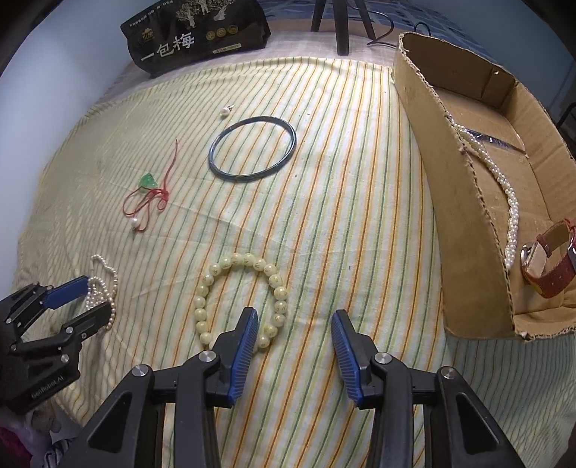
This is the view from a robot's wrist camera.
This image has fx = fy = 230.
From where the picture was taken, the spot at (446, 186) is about ten centimetres away.
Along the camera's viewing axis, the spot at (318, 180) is fifteen centimetres out.
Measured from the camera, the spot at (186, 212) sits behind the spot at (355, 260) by three centimetres.
